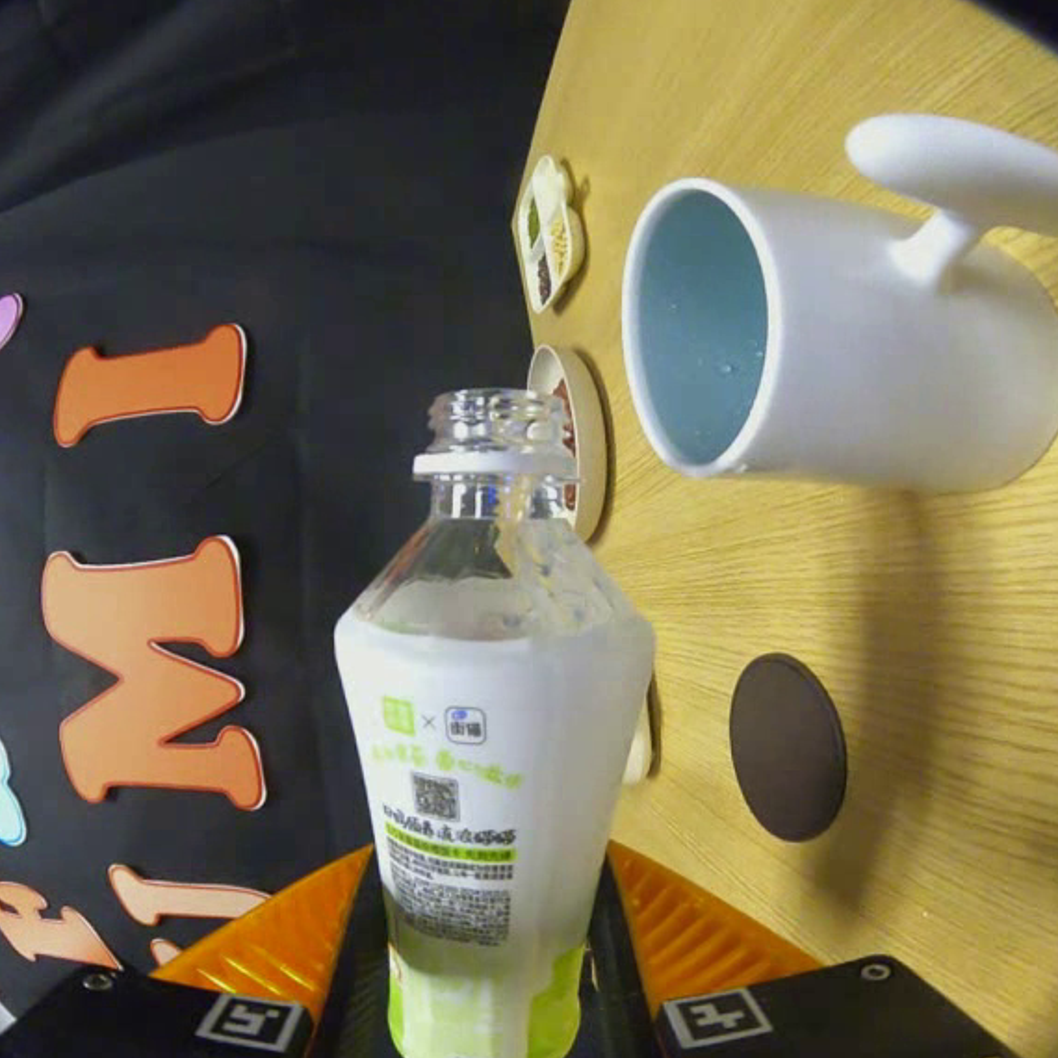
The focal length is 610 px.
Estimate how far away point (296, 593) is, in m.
0.672
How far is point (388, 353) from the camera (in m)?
0.698
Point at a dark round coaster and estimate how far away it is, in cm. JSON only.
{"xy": [789, 747], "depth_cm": 25.7}
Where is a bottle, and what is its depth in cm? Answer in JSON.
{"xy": [490, 745], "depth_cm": 9.3}
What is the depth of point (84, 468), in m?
0.668
